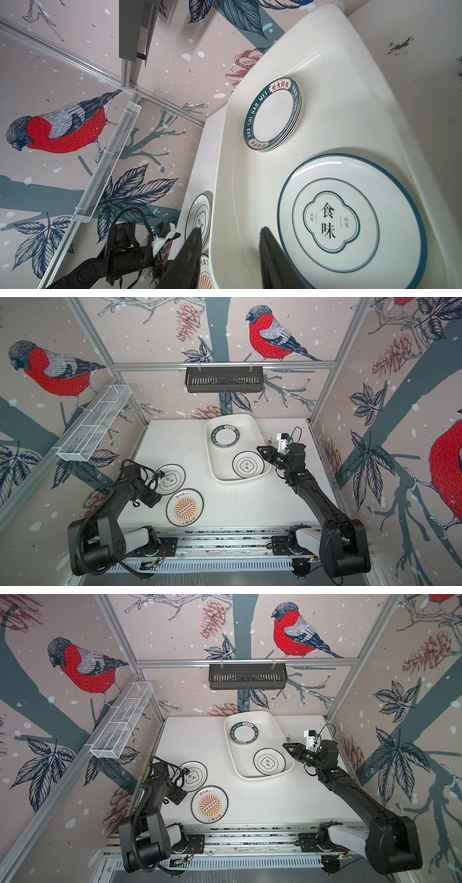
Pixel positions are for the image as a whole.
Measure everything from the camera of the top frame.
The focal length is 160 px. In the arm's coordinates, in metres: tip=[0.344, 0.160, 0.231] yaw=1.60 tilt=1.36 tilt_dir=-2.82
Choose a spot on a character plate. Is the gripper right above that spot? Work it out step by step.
Character plate: at (350, 220)
Going straight down, the gripper lands at: (371, 265)
Error right in the image ≈ -0.001 m
Error up in the image ≈ 0.047 m
Image right, in the arm's axes = (cos(yaw), sin(yaw)) = (cos(1.60), sin(1.60)) = (-0.029, 1.000)
Image up, in the arm's axes = (-sin(yaw), cos(yaw)) = (-1.000, -0.029)
Move = error right × image right + error up × image up = -0.001 × (-0.029, 1.000) + 0.047 × (-1.000, -0.029) = (-0.047, -0.002) m
Target = tip + move = (0.344, 0.160) + (-0.047, -0.002) = (0.297, 0.158) m
Length of the move = √((-0.047)² + (-0.002)²) = 0.047 m
Lined up (within 0.02 m)? 0.047 ≥ 0.02, so no
